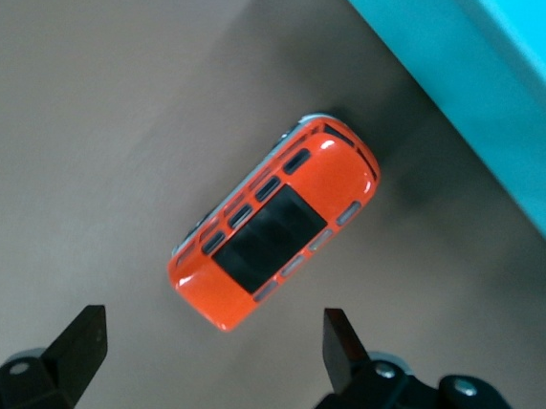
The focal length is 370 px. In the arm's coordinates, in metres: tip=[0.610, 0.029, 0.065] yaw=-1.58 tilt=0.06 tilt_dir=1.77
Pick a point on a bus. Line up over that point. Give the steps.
Bus: pixel (275, 221)
Where the gripper would land: (221, 300)
Gap right in the picture ≈ 0.027 m
Gap up in the picture ≈ 0.040 m
Picture right, in the arm's axes = (cos(yaw), sin(yaw)) = (cos(-1.58), sin(-1.58)) = (-0.009, -1.000)
Picture up, in the arm's axes = (-sin(yaw), cos(yaw)) = (1.000, -0.009)
Move = gap right · picture right + gap up · picture up = 0.027 · (-0.009, -1.000) + 0.040 · (1.000, -0.009) = (0.040, -0.027) m
New position = tip + move = (0.610, 0.029) + (0.040, -0.027) = (0.650, 0.002) m
Length of the move = √(0.040² + (-0.027)²) = 0.048 m
Lined up before moving (within 0.02 m)? 0.048 ≥ 0.02, so no
